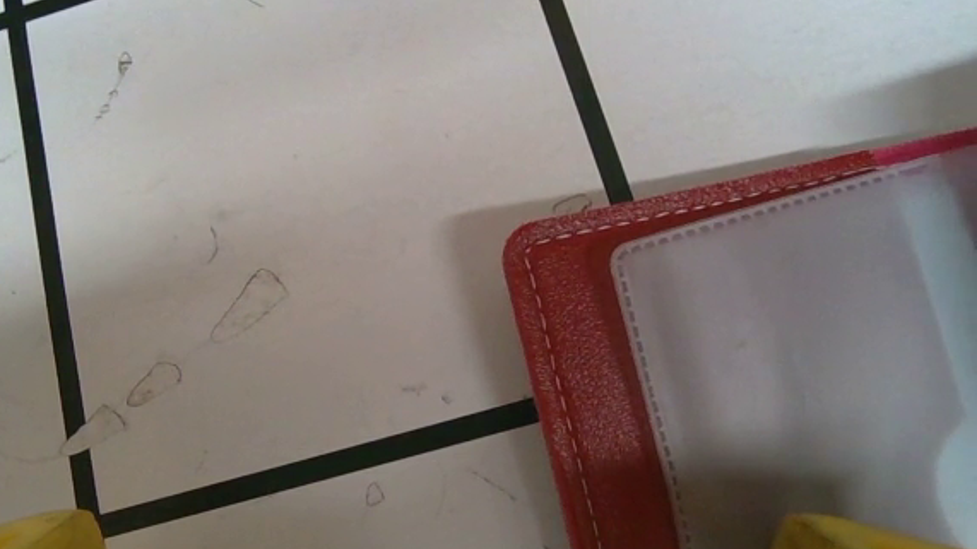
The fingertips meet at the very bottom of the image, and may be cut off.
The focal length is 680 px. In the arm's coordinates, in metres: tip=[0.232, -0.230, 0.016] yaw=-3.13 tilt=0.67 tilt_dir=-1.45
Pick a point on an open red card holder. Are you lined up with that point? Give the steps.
Open red card holder: at (575, 452)
Where the gripper would land if lowered vertically: (442, 536)
Error right in the image ≈ 0.020 m
Error up in the image ≈ 0.013 m
Image right, in the arm's axes = (cos(yaw), sin(yaw)) = (cos(-3.13), sin(-3.13)) = (-1.000, -0.012)
Image up, in the arm's axes = (-sin(yaw), cos(yaw)) = (0.012, -1.000)
Move = error right · image right + error up · image up = 0.020 · (-1.000, -0.012) + 0.013 · (0.012, -1.000) = (-0.020, -0.013) m
Target = tip + move = (0.232, -0.230) + (-0.020, -0.013) = (0.212, -0.243) m
Distance to move = √((-0.020)² + (-0.013)²) = 0.024 m
Lined up (within 0.02 m)? 0.024 ≥ 0.02, so no
